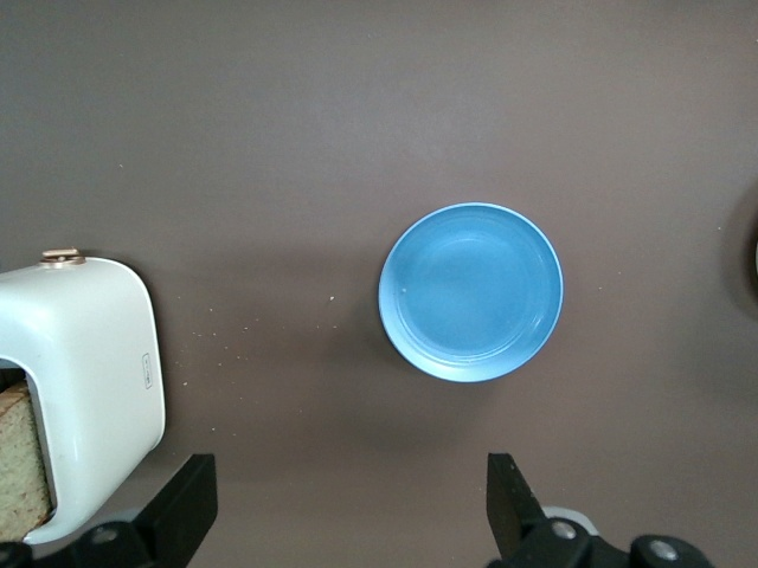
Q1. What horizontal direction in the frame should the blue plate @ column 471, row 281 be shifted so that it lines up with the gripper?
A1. left

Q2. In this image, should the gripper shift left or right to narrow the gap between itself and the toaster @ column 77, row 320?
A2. left

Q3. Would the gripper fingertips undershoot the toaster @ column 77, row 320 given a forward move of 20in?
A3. no

